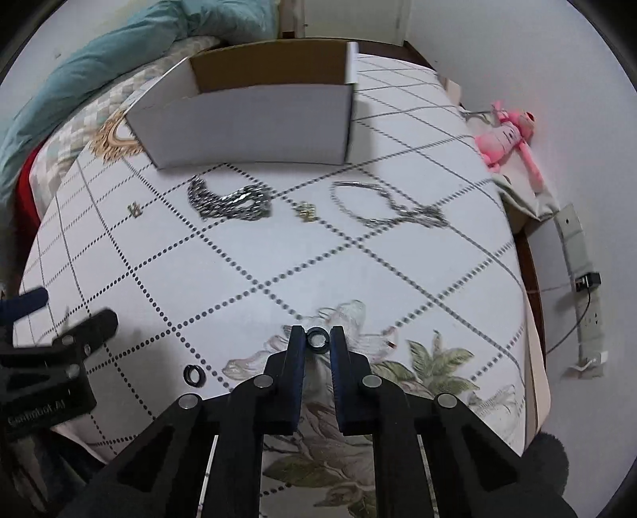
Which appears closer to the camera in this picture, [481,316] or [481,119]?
[481,316]

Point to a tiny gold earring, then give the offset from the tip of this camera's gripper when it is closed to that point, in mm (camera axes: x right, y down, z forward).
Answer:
(134, 210), offset (-158, -89, 36)

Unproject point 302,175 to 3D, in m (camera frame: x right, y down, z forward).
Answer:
(-0.010, -0.070, 0.171)

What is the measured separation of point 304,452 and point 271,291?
9.4 centimetres

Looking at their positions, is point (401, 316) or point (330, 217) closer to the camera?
point (401, 316)

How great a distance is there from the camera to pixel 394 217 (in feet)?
0.515

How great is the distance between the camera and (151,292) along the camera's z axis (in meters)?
0.139

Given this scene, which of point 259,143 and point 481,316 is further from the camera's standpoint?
point 259,143

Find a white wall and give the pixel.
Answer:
(557, 60)

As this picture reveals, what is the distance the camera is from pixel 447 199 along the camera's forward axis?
0.538 feet

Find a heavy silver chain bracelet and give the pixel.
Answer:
(231,203)

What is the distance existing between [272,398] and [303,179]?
0.482 ft

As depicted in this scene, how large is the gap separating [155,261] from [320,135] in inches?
5.70

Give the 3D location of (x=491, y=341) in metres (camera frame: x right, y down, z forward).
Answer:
(0.113, 0.045, 0.124)

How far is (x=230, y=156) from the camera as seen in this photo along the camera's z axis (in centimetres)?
17.1

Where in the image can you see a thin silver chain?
[388,208]

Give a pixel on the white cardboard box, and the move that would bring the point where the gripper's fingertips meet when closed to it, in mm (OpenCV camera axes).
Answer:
(255, 120), offset (-42, -137, 8)

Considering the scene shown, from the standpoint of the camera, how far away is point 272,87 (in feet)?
0.371

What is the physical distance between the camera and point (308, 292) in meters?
0.139

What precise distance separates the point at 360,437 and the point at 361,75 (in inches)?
14.59

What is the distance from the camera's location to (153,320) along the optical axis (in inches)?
5.19

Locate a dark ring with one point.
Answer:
[317, 339]

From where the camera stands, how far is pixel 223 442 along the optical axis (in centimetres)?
4.6
